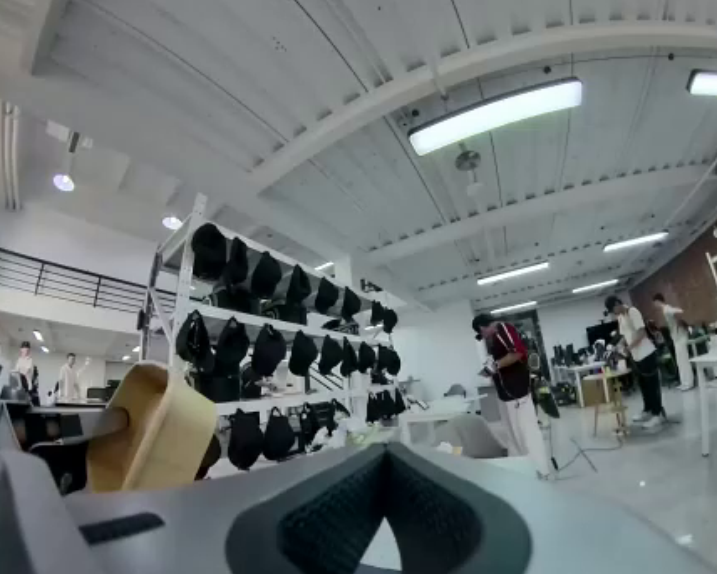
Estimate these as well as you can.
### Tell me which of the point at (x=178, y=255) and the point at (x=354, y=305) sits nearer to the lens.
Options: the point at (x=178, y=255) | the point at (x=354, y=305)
the point at (x=178, y=255)

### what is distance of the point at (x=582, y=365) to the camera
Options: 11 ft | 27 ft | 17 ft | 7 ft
11 ft

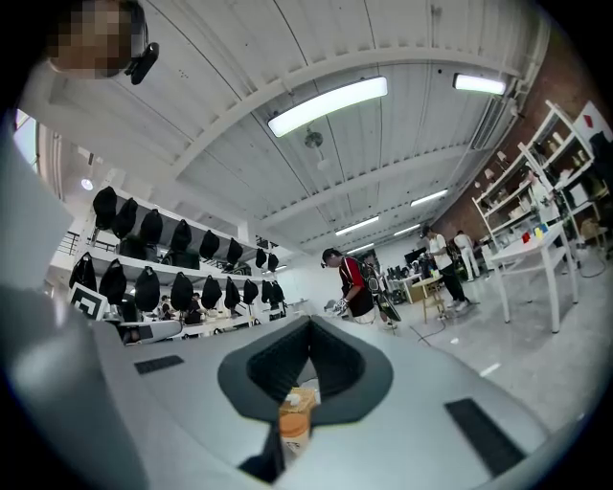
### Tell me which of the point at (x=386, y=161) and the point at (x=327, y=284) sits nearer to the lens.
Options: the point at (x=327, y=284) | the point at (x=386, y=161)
the point at (x=386, y=161)

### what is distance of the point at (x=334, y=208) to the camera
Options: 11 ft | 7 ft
11 ft

